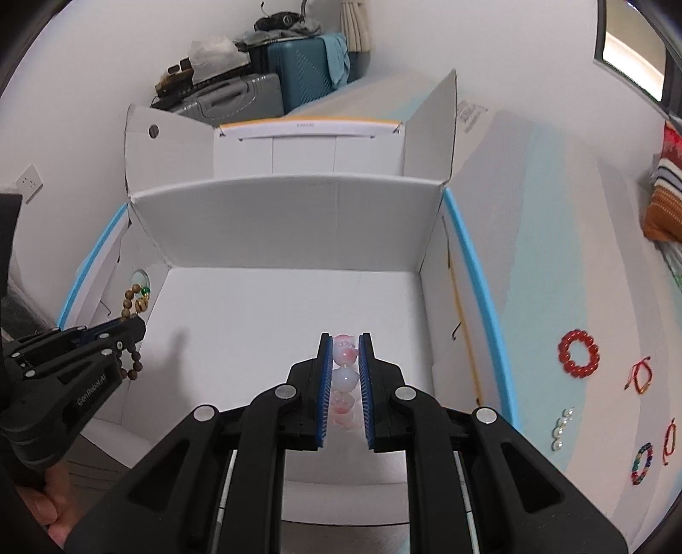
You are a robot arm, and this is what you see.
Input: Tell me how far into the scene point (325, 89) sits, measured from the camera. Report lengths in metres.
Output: About 0.851 metres
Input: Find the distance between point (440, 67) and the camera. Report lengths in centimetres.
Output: About 78.8 centimetres
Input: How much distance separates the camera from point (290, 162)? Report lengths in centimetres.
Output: About 41.1 centimetres
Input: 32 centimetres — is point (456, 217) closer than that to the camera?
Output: Yes
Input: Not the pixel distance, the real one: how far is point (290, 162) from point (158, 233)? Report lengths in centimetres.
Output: About 25.1 centimetres
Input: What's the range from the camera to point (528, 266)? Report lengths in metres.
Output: About 0.312 metres
